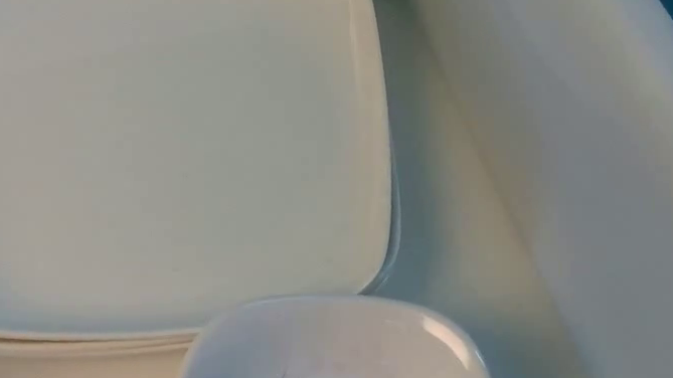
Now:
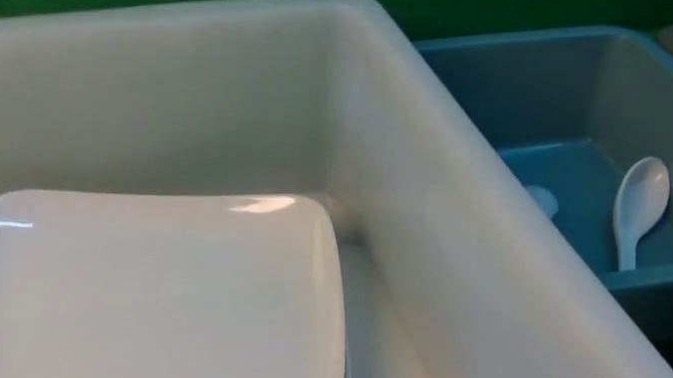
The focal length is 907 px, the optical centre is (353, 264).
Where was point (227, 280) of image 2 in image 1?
[241, 54]
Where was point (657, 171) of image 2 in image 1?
out of view
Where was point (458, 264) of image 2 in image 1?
[537, 56]
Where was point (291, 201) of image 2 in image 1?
out of view
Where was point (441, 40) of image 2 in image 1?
out of view
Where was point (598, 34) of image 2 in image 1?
out of view
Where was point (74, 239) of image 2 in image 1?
[48, 0]
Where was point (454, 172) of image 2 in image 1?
out of view
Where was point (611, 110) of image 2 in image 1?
out of view
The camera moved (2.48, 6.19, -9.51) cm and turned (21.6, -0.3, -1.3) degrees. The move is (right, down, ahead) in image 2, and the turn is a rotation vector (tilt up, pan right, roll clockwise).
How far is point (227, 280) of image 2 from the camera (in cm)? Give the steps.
In image 1: (241, 54)
Lens distortion: small
Without the rotation = (241, 54) rotated by (-21.6, 0.3, 1.3) degrees = (248, 398)
Parallax in y = 398 − 280 = 118 px
Pixels from centre = 398 − 264 = 134 px
Depth = (focal length × move down − pixels from centre × move ahead) / parallax = (907 × 6.19 − 134 × (-9.51)) / 118 = (5614.33 − (-1274.34)) / 118 = 6888.67 / 118 = 58.4 cm
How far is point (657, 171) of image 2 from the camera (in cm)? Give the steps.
In image 1: out of view, so can't triangulate
Depth by eye ≈ 66.2 cm
